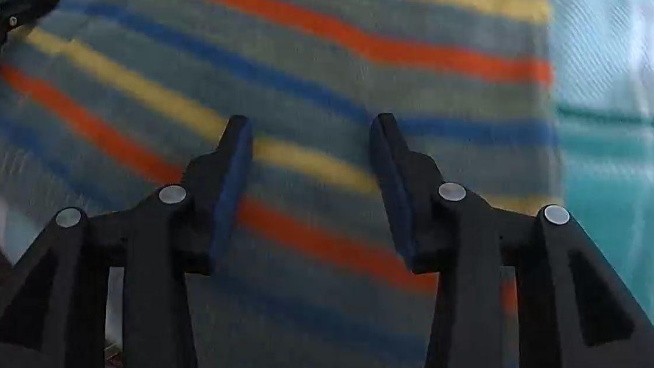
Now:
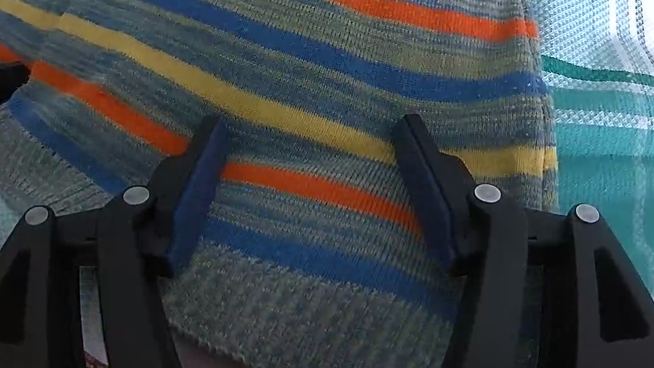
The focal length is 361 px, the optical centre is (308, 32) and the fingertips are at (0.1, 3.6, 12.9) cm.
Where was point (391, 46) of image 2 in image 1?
[408, 92]
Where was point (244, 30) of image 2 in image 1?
[255, 73]
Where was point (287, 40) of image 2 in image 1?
[300, 85]
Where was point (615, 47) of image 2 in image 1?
[633, 85]
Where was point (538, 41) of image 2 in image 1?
[557, 83]
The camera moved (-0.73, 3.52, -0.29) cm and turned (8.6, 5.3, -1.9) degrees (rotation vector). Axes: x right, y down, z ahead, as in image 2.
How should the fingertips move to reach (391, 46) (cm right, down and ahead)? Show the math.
Match in image 1: (408, 92)
Lens distortion: small
Corrected for the turn = (408, 92) rotated by (-8.6, -5.3, 1.9) degrees = (373, 150)
Disparity in y = 150 - 46 = 104 px
Pixels from centre = 150 - 32 = 118 px
Depth = (focal length * move down - pixels from centre * move ahead) / disparity = (361 * 3.52 - 118 * (-0.29)) / 104 = (1270.72 - (-34.22)) / 104 = 1304.94 / 104 = 12.5 cm
Right of the camera = (x - centre x) * depth / focal length = (391 - 308) * 12.5 / 361 = 2.9 cm
Down from the camera = (y - centre y) * depth / focal length = (46 - 32) * 12.5 / 361 = 0.5 cm
Offset = (right, down, depth) - fingertips = (2.9, 0.5, 12.5) - (0.1, 3.6, 12.9) = (2.8, -3.1, -0.4) cm
Is that point where the fingertips would close? no
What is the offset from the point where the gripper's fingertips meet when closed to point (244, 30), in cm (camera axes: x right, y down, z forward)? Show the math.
Match in image 1: (255, 73)
Lens distortion: small
Corrected for the turn = (255, 73) rotated by (-8.6, -5.3, 1.9) degrees = (216, 128)
Disparity in y = 128 - 30 = 98 px
Pixels from centre = 128 - 32 = 96 px
Depth = (focal length * move down - pixels from centre * move ahead) / disparity = (361 * 3.52 - 96 * (-0.29)) / 98 = (1270.72 - (-27.84)) / 98 = 1298.56 / 98 = 13.3 cm
Right of the camera = (x - centre x) * depth / focal length = (244 - 308) * 13.3 / 361 = -2.4 cm
Down from the camera = (y - centre y) * depth / focal length = (30 - 32) * 13.3 / 361 = -0.1 cm
Offset = (right, down, depth) - fingertips = (-2.4, -0.1, 13.3) - (0.1, 3.6, 12.9) = (-2.5, -3.7, 0.4) cm
Is that point where the fingertips would close? no
